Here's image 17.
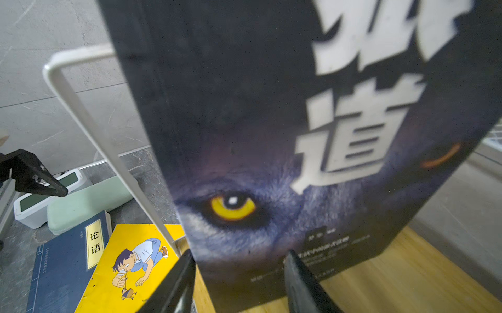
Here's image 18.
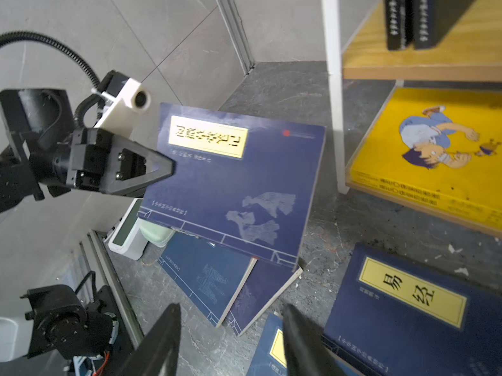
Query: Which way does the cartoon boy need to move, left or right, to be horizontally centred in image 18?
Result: Left
